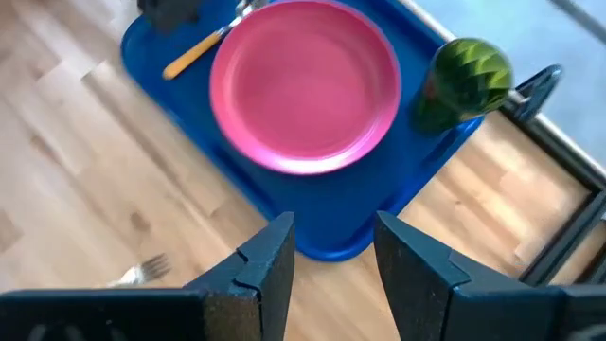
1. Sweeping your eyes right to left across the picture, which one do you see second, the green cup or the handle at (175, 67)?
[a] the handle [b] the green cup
[a]
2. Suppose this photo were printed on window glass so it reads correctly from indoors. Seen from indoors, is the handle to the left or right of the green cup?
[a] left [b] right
[a]
